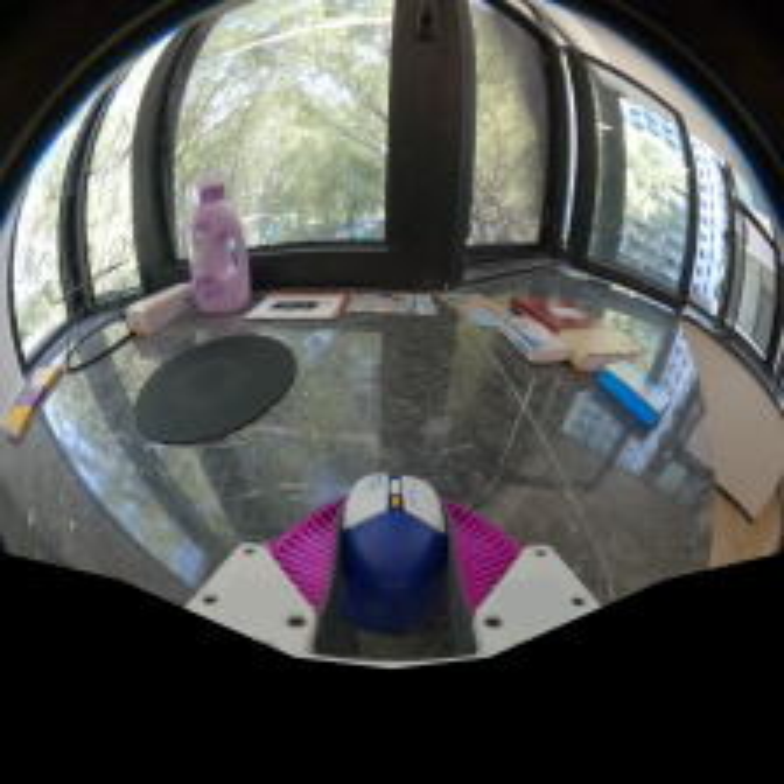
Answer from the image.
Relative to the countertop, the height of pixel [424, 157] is 26.6 cm.
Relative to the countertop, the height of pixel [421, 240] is 10.5 cm.
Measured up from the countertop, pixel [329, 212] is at 15.3 cm.
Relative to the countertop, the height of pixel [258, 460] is 0.0 cm.
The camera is 18.9 cm above the countertop.
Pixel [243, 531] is 0.0 cm above the countertop.
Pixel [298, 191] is 20.5 cm above the countertop.
